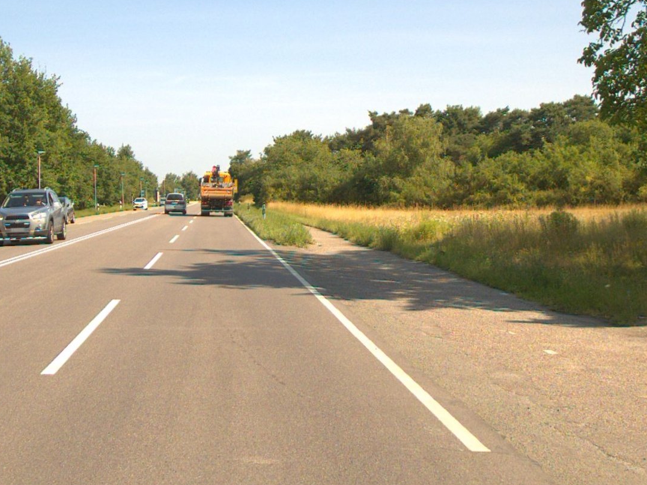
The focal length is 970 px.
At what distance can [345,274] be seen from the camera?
66.3ft

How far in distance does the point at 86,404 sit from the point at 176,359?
215cm

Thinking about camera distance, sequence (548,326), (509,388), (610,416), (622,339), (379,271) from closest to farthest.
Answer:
(610,416) → (509,388) → (622,339) → (548,326) → (379,271)

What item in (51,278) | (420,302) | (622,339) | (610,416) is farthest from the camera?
(51,278)

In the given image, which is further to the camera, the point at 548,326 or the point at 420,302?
the point at 420,302

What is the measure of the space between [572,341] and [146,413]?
6308mm

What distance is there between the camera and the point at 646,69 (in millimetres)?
20193

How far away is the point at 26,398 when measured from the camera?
7216mm

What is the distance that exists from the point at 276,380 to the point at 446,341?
3.40 meters

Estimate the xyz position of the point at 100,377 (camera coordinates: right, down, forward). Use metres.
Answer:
(-1.88, 1.09, 8.08)

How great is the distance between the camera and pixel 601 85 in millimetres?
20837

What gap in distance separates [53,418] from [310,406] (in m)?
1.85

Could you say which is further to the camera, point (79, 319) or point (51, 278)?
point (51, 278)

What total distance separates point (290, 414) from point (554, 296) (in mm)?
10192

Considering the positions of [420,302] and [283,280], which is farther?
[283,280]

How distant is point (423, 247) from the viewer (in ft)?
91.0

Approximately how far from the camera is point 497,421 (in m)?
6.96

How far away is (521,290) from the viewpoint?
17.1 meters

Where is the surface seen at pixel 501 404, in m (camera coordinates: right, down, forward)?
(1.36, 1.18, 7.69)

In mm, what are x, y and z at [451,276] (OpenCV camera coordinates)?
(2606, 654, 20300)

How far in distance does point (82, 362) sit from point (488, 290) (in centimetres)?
993

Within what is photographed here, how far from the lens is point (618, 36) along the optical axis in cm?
2215

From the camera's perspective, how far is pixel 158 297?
48.0ft
